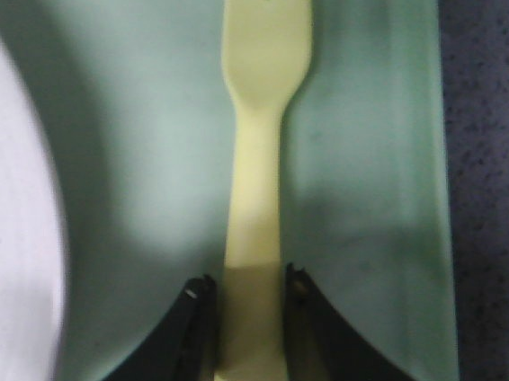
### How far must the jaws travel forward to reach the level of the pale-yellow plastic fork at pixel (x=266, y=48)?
Around 1.3in to go.

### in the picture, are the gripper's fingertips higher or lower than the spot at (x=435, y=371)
The gripper's fingertips are higher in the picture.

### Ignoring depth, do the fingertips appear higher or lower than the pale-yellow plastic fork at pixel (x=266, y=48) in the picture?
The fingertips are lower in the picture.

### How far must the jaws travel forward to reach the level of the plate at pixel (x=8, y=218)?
Around 0.6in to go.

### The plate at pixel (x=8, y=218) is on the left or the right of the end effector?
Going by the photo, left.

